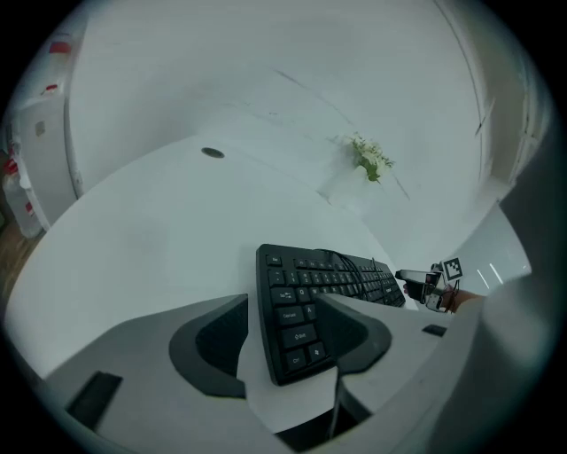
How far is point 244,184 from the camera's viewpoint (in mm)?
303

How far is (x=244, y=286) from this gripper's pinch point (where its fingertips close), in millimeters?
73

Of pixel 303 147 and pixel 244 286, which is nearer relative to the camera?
pixel 244 286

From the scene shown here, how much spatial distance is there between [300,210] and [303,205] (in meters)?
0.043

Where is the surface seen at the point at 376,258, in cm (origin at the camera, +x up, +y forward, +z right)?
(-12.1, 44.2, 34.5)

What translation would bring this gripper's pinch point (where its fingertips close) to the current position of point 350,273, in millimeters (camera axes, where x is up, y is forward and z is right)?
(-26, 97, 104)

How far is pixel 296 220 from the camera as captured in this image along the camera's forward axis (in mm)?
320

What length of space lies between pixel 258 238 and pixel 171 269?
0.428 feet

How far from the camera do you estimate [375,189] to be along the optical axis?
62.9 centimetres

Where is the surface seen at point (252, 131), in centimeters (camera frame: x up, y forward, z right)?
(33.1, 40.2, -11.0)

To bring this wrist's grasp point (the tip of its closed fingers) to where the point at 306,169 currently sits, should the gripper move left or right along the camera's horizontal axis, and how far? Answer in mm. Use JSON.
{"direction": "right", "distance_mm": 84}

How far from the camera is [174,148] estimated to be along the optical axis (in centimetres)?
25.1

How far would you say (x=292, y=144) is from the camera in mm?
451

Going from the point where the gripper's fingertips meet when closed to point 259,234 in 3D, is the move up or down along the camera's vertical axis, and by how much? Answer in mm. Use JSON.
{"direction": "up", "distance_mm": 40}

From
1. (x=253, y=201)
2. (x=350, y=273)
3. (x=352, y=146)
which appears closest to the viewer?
(x=350, y=273)

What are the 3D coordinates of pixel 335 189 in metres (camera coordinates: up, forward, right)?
(0.166, 0.560, 0.225)

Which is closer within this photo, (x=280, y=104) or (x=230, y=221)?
(x=230, y=221)

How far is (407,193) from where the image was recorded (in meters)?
0.676

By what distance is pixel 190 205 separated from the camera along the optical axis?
0.184 metres

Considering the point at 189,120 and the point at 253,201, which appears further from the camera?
the point at 189,120

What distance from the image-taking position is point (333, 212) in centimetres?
52.2

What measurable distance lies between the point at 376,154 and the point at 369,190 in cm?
26.0

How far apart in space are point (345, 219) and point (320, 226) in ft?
0.779

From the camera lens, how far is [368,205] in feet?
2.286

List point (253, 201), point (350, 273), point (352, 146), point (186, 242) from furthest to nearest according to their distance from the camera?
point (352, 146), point (253, 201), point (350, 273), point (186, 242)

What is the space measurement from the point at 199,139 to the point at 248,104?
0.199 meters
